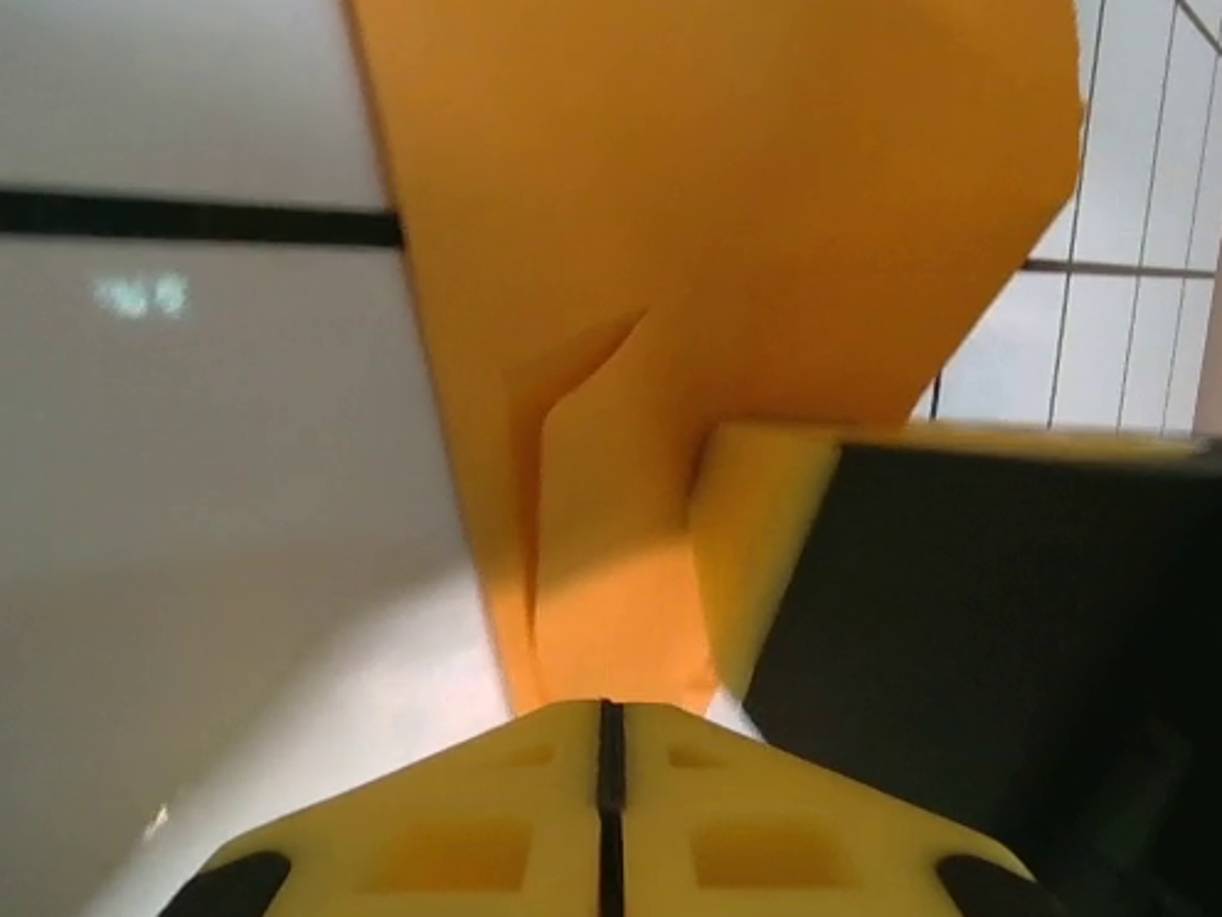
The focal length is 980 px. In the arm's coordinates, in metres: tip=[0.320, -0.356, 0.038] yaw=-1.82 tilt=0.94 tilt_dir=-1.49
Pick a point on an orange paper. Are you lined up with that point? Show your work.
Orange paper: pixel (720, 60)
Going straight down, the gripper lands at: (421, 666)
Offset right in the image: about 0.050 m
Offset up in the image: about 0.070 m
Image right, in the arm's axes = (cos(yaw), sin(yaw)) = (cos(-1.82), sin(-1.82)) = (-0.247, -0.969)
Image up, in the arm's axes = (-sin(yaw), cos(yaw)) = (0.969, -0.247)
Move = offset right * image right + offset up * image up = 0.050 * (-0.247, -0.969) + 0.070 * (0.969, -0.247) = (0.055, -0.066) m
Goal = tip + move = (0.320, -0.356) + (0.055, -0.066) = (0.375, -0.422) m
Distance to move = sqrt(0.055^2 + (-0.066)^2) = 0.086 m
Lined up (within 0.02 m)? 0.086 >= 0.02, so no
